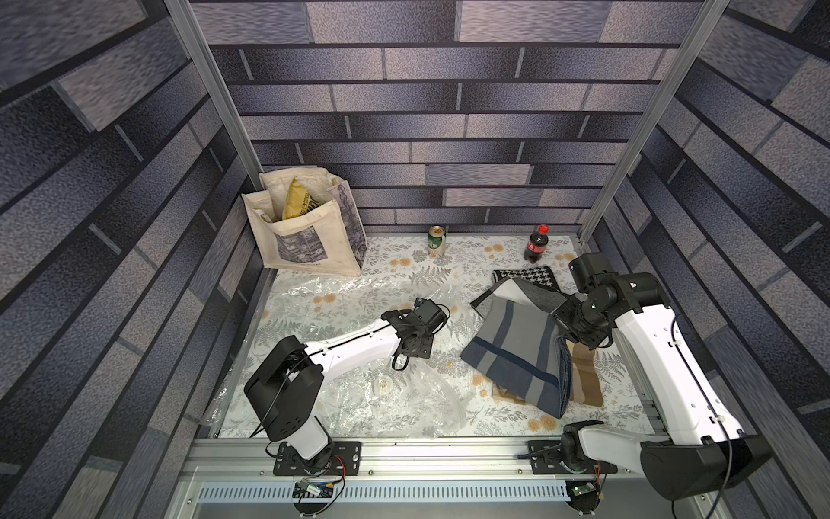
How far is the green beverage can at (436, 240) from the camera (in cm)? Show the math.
Physical span ~ 11.5 cm
Edge pixels: (435, 256), (438, 225)
Span in pixels = sqrt((438 - 435)**2 + (256 - 225)**2) = 31 px
Focal length ~ 310 px
Distance from the camera = focal length * physical span / span in pixels = 310 * 11.5 / 31 = 115.0 cm
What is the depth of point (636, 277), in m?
0.495
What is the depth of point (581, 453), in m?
0.649
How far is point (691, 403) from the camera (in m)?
0.402
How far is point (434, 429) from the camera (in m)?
0.799
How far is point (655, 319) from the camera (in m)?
0.459
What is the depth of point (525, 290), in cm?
95.9
